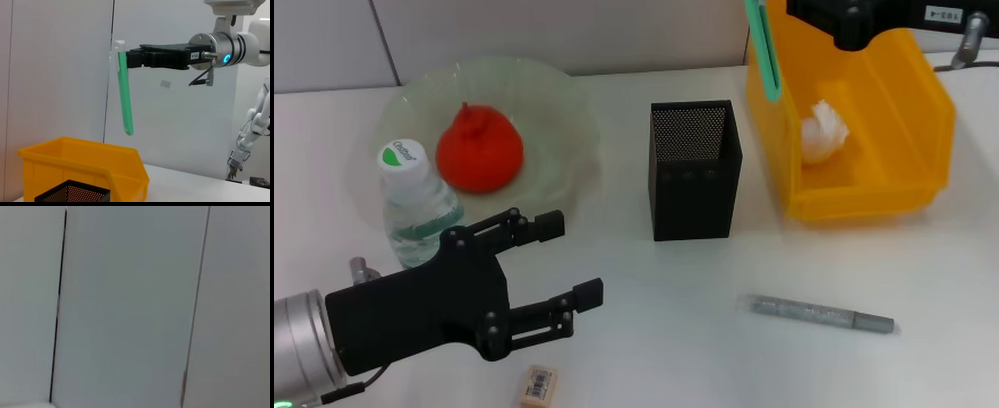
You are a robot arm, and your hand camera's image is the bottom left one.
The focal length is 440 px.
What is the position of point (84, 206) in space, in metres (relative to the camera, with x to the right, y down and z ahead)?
(-0.094, -0.189, 0.821)

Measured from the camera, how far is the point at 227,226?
53.2 centimetres

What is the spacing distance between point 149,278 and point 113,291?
104 millimetres

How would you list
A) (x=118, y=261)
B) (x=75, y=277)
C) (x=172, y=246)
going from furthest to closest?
(x=75, y=277)
(x=118, y=261)
(x=172, y=246)

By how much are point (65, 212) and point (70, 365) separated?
31.0 cm

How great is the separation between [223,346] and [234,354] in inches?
0.71

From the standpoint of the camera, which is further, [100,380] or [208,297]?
[100,380]

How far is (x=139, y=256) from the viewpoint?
2.238 ft

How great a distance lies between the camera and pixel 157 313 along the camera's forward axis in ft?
2.125

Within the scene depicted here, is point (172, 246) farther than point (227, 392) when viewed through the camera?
Yes

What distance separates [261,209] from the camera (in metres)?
0.491

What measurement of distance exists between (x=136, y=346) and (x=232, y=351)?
0.650 ft

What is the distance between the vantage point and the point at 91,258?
2.643ft

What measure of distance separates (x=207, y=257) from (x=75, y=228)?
1.211 feet

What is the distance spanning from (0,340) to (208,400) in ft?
1.579

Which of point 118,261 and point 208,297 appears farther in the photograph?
point 118,261

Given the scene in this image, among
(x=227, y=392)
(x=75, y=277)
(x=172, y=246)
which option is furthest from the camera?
(x=75, y=277)

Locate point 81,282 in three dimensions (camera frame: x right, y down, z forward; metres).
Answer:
(-0.101, -0.047, 0.837)

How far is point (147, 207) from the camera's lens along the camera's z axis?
2.176ft

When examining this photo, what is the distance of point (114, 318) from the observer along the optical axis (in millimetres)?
745

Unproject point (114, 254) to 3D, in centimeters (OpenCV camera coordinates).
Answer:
(-3.5, -8.8, 74.2)

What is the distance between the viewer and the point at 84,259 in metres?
0.827

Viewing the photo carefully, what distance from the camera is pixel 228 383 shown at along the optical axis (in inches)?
21.22
